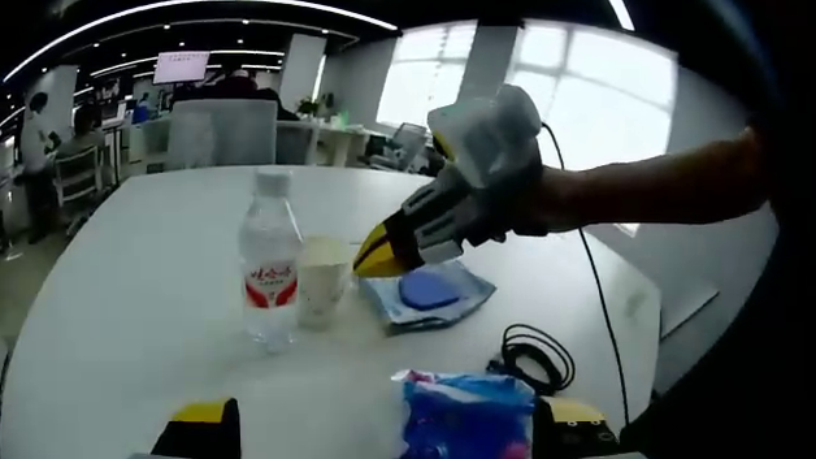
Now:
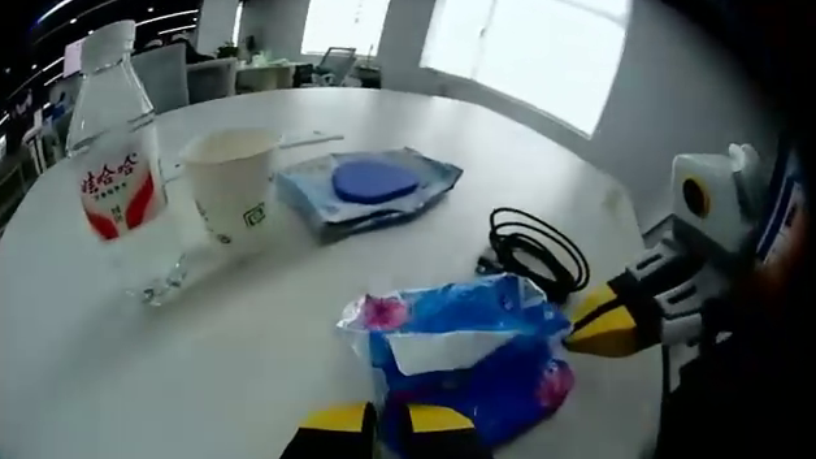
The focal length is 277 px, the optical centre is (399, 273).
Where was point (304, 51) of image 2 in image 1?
[379, 119]
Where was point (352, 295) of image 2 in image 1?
[402, 368]
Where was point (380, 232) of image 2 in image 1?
[426, 332]
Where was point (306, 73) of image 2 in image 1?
[378, 144]
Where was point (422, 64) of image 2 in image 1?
hidden
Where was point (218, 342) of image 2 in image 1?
[312, 383]
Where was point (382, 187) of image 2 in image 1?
[433, 298]
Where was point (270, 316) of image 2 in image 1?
[348, 375]
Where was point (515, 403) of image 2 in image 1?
[485, 450]
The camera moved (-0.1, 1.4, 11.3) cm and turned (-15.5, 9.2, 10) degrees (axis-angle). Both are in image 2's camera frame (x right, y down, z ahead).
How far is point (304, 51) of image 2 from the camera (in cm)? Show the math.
Match in image 1: (379, 119)
Lens distortion: too large to triangulate
Depth ≈ 324.2 cm
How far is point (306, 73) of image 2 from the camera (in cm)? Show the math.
Match in image 1: (378, 144)
Lens distortion: too large to triangulate
Depth ≈ 228.9 cm
